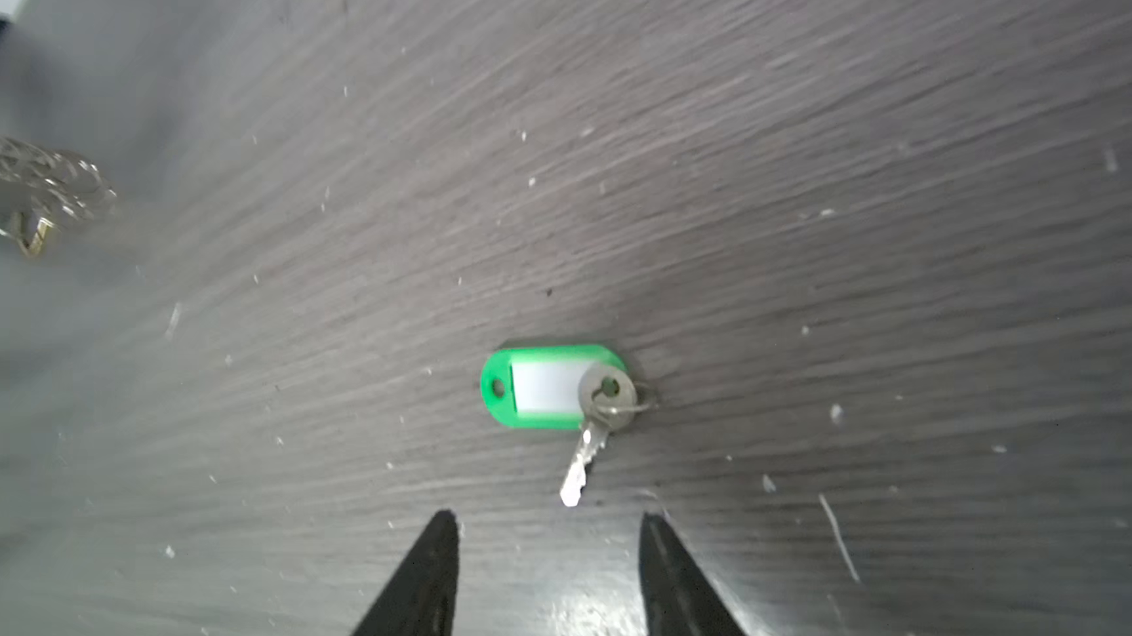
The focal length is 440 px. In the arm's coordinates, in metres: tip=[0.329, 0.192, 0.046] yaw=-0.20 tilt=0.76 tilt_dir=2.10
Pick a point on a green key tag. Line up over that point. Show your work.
Green key tag: at (530, 380)
Going straight down, the gripper lands at: (606, 487)
Gap right in the picture ≈ -0.022 m
Gap up in the picture ≈ 0.026 m
Picture right, in the arm's axes = (cos(yaw), sin(yaw)) = (cos(-0.20), sin(-0.20)) = (0.980, -0.199)
Picture up, in the arm's axes = (-sin(yaw), cos(yaw)) = (0.199, 0.980)
Move = gap right · picture right + gap up · picture up = -0.022 · (0.980, -0.199) + 0.026 · (0.199, 0.980) = (-0.016, 0.030) m
Target = tip + move = (0.329, 0.192) + (-0.016, 0.030) = (0.313, 0.222) m
Length of the move = √((-0.016)² + 0.030²) = 0.034 m
Lined up to begin with (within 0.02 m)? 0.034 ≥ 0.02, so no
